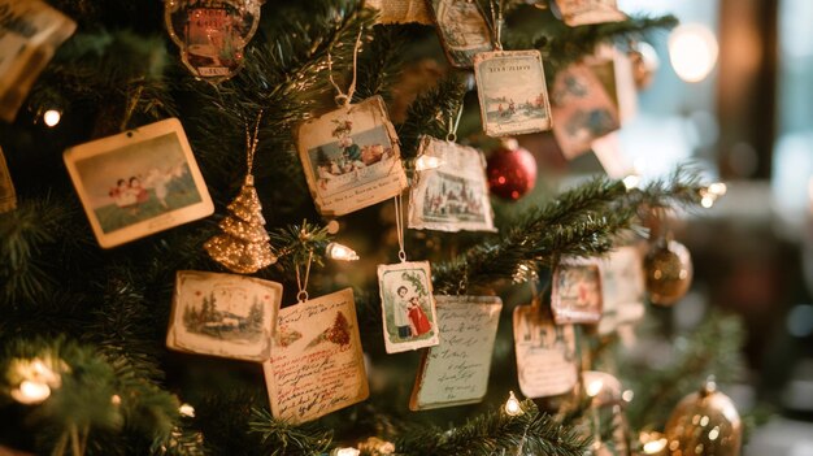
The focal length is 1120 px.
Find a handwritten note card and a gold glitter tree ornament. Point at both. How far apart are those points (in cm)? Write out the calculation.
Handwritten note card: at (316, 359), depth ≈ 70.7 cm
Gold glitter tree ornament: at (244, 225), depth ≈ 66.9 cm
Gap in the image plane ≈ 9.3 cm
Depth gap = 70.7 - 66.9 = 3.8 cm
Total distance = √(gap in the image plane² + depth gap²) = √(9.3² + 3.8²) = 10.0 cm
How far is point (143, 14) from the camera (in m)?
0.740
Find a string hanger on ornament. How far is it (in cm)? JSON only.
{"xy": [352, 86], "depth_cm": 69.7}
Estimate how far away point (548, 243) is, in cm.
72.9
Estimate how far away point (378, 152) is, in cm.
70.7
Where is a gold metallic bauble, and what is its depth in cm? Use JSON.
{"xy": [668, 272], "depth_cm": 87.2}
